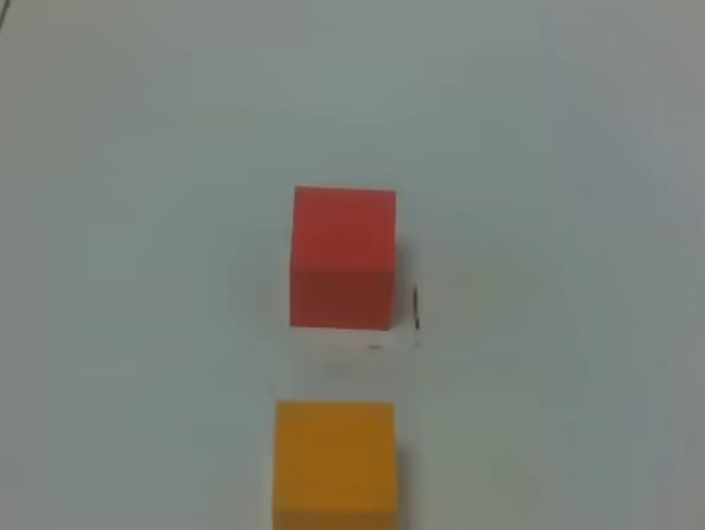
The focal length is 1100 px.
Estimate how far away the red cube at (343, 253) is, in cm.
43.4
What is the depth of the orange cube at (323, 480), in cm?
35.8
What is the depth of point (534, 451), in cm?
40.5
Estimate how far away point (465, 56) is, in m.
0.543
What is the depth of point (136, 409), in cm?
41.4
